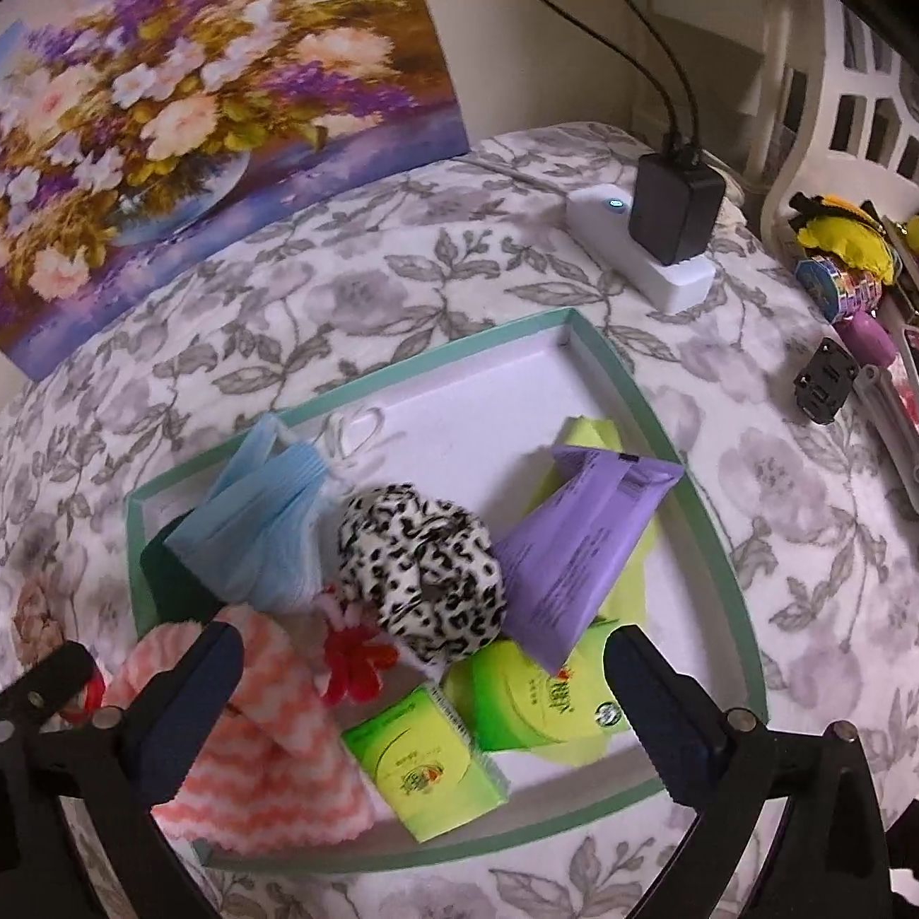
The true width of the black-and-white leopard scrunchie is 5.4 cm.
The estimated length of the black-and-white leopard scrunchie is 8.1 cm.
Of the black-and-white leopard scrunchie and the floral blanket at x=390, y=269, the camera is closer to the black-and-white leopard scrunchie.
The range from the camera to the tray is 22.6 cm.
